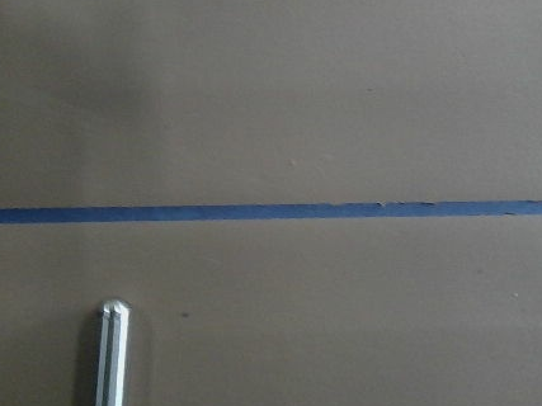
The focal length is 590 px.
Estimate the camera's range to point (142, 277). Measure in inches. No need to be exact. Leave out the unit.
15
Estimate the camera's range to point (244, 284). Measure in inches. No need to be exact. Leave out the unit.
15
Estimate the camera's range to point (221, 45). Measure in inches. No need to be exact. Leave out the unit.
15
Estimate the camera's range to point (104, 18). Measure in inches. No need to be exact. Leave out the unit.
15
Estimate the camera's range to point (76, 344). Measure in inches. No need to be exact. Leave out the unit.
14
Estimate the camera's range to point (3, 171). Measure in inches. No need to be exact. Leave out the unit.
15
